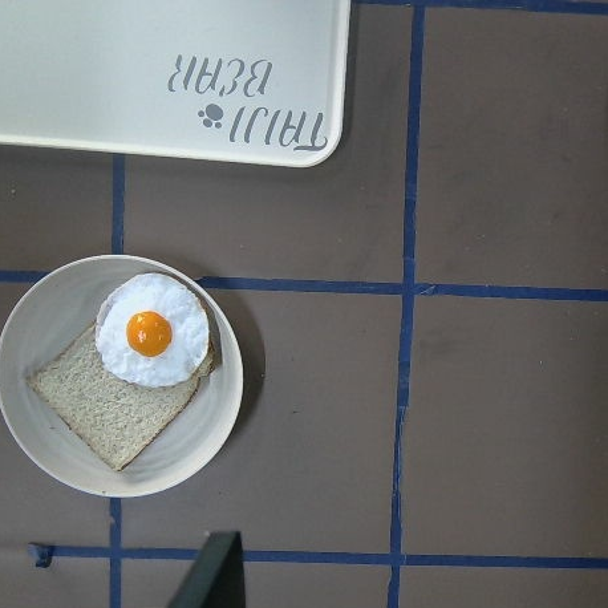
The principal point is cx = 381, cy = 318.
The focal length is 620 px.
- Where in 3D space is the bread, relative to the camera? Use the camera axes x right, y down, z forward and give the answer in cm.
= (-21.8, 8.2, 51.1)
